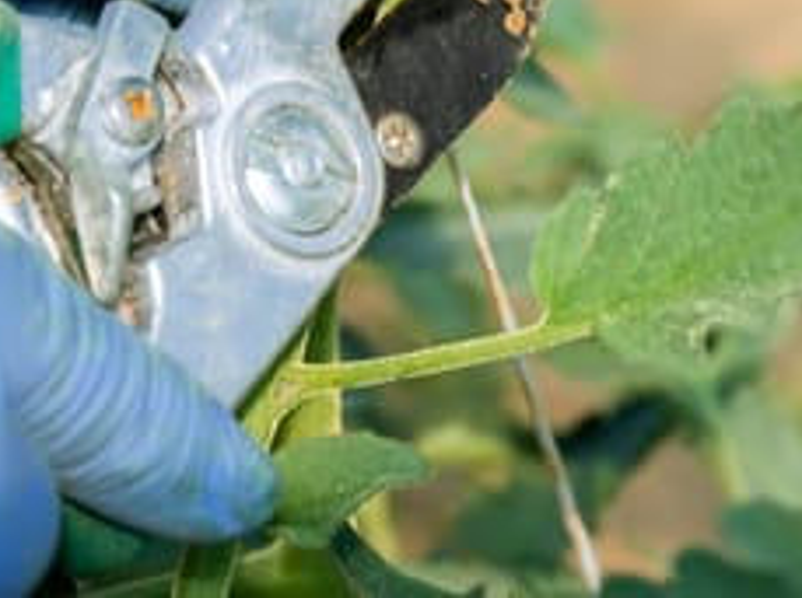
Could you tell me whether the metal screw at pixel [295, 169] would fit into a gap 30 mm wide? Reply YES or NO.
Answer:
YES
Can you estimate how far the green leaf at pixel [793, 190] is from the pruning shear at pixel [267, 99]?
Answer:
86 mm
